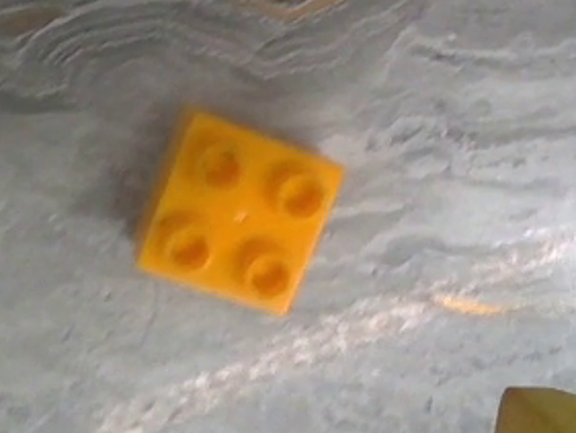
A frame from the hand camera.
(1) Between pixel column 355, row 343 and the yellow four-stud lego @ column 236, row 210, which is nearer the lens?
Solution: the yellow four-stud lego @ column 236, row 210
(2) Give me the range from the camera to pixel column 318, row 15. I need it in cm.
Solution: 16.4 centimeters
(3) depth from camera for pixel column 44, row 224
I need it in cm.
Solution: 16.3 centimeters
